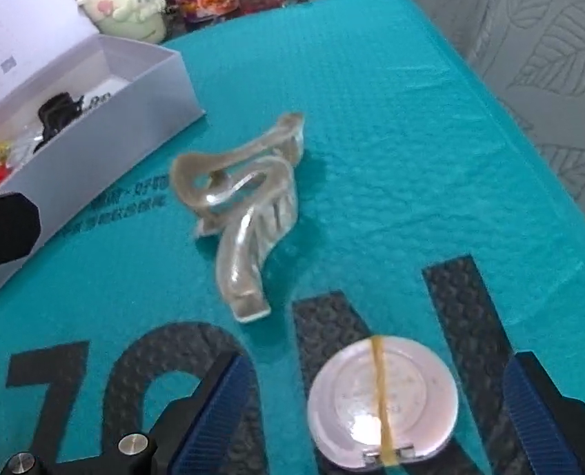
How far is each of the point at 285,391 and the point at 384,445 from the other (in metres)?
0.050

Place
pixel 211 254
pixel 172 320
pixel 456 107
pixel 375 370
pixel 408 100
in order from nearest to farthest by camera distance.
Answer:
pixel 375 370
pixel 172 320
pixel 211 254
pixel 456 107
pixel 408 100

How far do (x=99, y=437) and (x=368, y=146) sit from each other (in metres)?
0.217

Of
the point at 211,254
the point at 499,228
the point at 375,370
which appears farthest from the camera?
the point at 211,254

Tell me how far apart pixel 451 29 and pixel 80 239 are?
63.4cm

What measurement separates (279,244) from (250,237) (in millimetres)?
36

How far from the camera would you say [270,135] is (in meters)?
0.227

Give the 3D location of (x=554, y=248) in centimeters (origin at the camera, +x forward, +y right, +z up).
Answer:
(16.5, 11.7, -0.5)

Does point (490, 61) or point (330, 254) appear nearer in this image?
point (330, 254)

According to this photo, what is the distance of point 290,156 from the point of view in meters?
0.234

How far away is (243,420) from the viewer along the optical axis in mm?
162

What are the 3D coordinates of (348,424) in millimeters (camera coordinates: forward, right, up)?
(139, 18, -66)

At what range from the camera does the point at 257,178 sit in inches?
8.10

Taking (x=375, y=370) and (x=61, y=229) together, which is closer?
(x=375, y=370)

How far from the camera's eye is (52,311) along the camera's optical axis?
9.07 inches

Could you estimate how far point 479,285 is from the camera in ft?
0.555

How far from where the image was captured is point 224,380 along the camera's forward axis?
103 mm

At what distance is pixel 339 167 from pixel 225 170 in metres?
0.068

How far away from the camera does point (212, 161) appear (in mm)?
218

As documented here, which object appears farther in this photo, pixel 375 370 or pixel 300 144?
pixel 300 144

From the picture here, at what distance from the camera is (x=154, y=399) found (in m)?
0.177

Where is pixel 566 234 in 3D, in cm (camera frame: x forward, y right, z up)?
(16.6, 12.5, 0.2)

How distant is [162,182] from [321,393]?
0.625 ft
